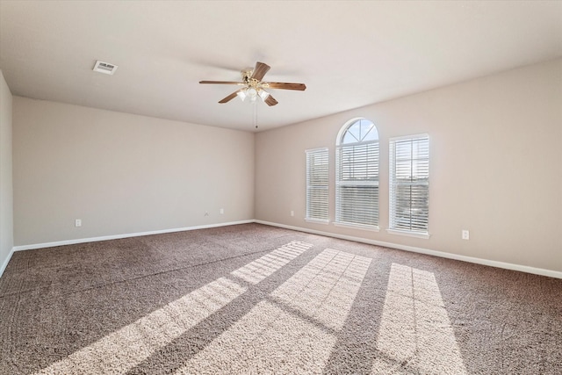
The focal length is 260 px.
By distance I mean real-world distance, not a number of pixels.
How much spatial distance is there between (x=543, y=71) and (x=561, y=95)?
1.14 feet

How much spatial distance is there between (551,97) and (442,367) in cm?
335

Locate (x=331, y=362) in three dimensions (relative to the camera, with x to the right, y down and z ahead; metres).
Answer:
(0.31, 1.08, 1.60)

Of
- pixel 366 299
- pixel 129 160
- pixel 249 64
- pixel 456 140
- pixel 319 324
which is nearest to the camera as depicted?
pixel 319 324

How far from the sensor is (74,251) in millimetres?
4133

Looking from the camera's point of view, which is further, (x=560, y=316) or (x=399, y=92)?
(x=399, y=92)

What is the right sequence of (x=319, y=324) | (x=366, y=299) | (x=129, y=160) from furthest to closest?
(x=129, y=160) > (x=366, y=299) > (x=319, y=324)

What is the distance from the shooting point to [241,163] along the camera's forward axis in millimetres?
7066

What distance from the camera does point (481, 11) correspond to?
2170mm

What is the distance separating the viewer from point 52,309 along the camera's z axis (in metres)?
2.24

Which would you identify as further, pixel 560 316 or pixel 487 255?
pixel 487 255

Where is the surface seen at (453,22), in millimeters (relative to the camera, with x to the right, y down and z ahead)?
(1538, -1472, 2312)

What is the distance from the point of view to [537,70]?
3.09m

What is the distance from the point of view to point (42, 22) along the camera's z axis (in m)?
2.31

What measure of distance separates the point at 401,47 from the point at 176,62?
2.54 m

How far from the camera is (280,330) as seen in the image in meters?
1.94

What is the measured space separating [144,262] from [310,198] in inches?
138

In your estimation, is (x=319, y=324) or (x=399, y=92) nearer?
(x=319, y=324)

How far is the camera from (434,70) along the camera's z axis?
129 inches

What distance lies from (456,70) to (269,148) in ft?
14.4

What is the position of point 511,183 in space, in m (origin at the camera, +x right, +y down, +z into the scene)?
(2.90, -0.06, 3.26)

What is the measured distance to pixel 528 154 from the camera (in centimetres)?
315

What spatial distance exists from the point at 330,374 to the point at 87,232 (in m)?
5.13
